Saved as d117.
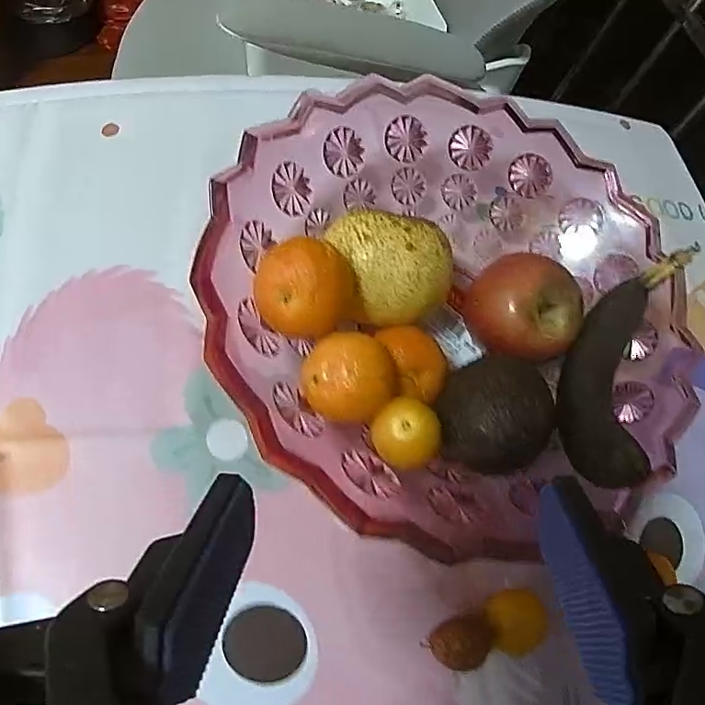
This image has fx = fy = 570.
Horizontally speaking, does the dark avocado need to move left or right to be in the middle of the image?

left

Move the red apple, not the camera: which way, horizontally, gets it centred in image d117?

left

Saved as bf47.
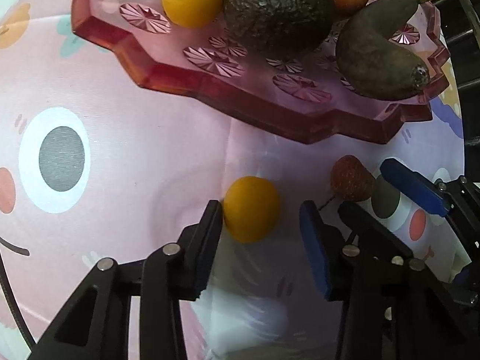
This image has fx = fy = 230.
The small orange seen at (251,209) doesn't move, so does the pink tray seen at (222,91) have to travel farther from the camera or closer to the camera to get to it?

farther

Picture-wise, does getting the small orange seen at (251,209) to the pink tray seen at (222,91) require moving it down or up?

up

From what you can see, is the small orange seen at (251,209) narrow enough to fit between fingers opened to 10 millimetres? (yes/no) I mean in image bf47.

no

